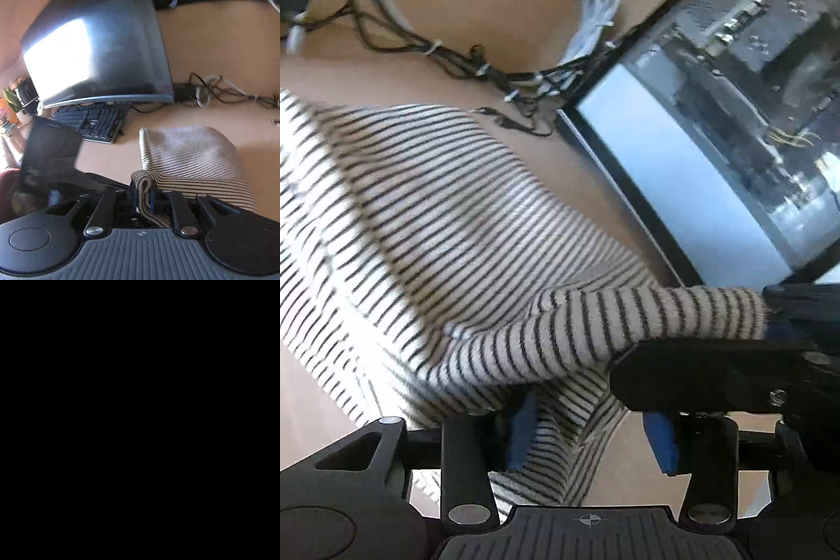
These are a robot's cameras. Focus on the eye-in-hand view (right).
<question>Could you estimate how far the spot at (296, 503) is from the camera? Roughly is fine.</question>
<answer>roughly 0.05 metres</answer>
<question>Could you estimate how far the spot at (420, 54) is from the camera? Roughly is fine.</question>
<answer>roughly 0.37 metres</answer>
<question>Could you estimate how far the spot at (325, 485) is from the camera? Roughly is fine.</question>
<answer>roughly 0.06 metres</answer>
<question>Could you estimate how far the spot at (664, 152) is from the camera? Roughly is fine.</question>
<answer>roughly 0.43 metres</answer>
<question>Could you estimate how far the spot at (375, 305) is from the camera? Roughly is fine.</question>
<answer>roughly 0.11 metres</answer>
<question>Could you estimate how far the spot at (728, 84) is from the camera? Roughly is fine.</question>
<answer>roughly 0.38 metres</answer>
